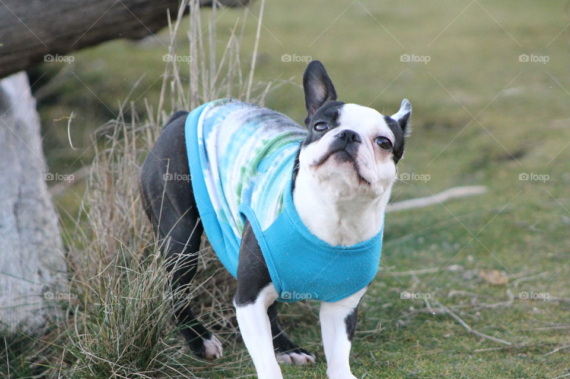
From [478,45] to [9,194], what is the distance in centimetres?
835

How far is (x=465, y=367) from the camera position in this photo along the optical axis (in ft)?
11.3

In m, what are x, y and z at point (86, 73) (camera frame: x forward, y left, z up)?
(8.24, 2.35, 1.38)

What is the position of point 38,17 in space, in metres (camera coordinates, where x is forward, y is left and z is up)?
(4.27, 1.51, 1.06)

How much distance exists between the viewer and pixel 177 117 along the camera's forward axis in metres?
3.68

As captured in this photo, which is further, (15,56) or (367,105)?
(367,105)

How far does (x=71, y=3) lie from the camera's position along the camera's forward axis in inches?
171

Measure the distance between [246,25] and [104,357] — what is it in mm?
8214

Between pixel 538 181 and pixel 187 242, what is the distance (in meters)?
4.09

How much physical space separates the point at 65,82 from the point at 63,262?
165 inches

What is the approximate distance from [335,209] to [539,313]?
204 centimetres

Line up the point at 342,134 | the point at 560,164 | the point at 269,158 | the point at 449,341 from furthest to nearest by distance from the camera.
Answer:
1. the point at 560,164
2. the point at 449,341
3. the point at 269,158
4. the point at 342,134

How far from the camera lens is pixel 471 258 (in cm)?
497

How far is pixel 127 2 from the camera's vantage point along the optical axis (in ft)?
14.3

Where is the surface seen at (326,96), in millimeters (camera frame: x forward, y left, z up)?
(3076, -185, 410)

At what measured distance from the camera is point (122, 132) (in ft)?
20.5

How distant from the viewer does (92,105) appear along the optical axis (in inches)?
291

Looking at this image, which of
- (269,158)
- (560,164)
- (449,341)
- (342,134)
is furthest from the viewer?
(560,164)

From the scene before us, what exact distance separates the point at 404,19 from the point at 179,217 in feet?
30.2

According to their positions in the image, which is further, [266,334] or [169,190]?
[169,190]

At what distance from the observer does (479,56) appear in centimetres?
1032

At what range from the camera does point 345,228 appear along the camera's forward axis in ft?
9.02
